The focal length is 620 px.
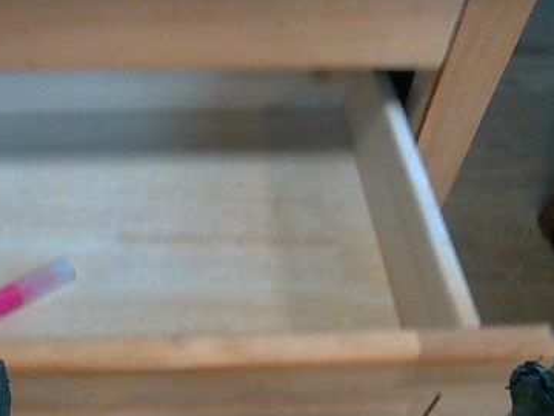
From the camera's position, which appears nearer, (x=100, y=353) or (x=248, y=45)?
(x=100, y=353)

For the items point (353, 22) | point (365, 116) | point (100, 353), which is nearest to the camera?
point (100, 353)

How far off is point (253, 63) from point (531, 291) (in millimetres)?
584

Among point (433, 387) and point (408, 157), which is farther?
point (408, 157)

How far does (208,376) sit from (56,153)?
0.269 meters

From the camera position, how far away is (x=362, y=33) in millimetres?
351

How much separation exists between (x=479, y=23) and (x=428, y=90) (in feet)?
0.159

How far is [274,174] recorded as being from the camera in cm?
44.6

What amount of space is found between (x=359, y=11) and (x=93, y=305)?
0.740ft

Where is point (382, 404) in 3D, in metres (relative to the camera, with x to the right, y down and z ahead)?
(0.045, 0.085, 0.267)

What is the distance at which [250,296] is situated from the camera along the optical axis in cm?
37.6

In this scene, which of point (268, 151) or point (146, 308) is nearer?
point (146, 308)

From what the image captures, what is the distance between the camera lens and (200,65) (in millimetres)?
356

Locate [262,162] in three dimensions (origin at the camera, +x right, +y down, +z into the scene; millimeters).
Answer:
(-12, -33, 453)

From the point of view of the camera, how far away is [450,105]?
1.322 ft

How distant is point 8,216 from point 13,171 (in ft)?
0.139

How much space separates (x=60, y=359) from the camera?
220mm

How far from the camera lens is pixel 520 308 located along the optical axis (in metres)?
0.784

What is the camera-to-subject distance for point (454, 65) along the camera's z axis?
0.378 metres

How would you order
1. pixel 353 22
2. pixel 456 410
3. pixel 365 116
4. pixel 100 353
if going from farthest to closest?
pixel 365 116 → pixel 353 22 → pixel 456 410 → pixel 100 353

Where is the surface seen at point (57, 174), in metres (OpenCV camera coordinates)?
(-0.157, -0.024, 0.424)

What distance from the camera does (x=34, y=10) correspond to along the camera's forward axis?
31.5 centimetres

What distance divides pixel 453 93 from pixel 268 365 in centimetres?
23.6
